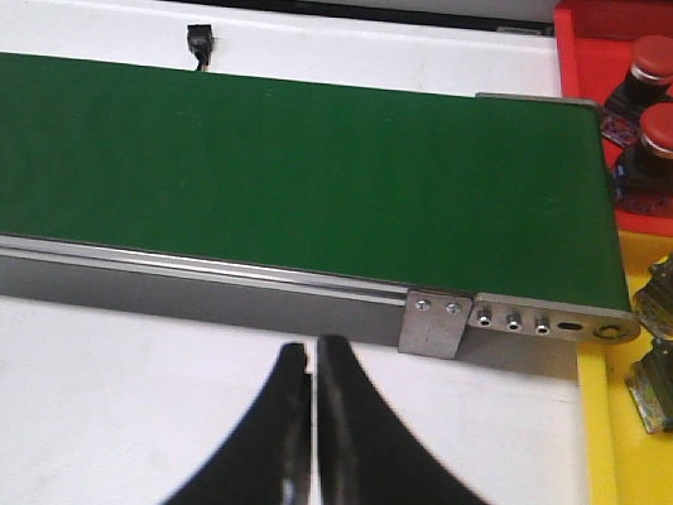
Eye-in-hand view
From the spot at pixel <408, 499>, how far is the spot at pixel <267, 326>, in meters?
About 0.316 m apart.

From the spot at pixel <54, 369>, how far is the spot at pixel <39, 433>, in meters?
About 0.038 m apart.

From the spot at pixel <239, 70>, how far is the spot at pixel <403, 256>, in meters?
About 0.273 m apart.

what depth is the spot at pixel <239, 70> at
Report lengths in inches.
Roughly 20.4 in from the viewpoint.

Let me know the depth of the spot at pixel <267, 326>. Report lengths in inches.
The camera is 14.9 in from the spot at pixel <267, 326>.

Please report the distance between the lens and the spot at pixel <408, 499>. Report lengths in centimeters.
Maybe 6.8 cm.

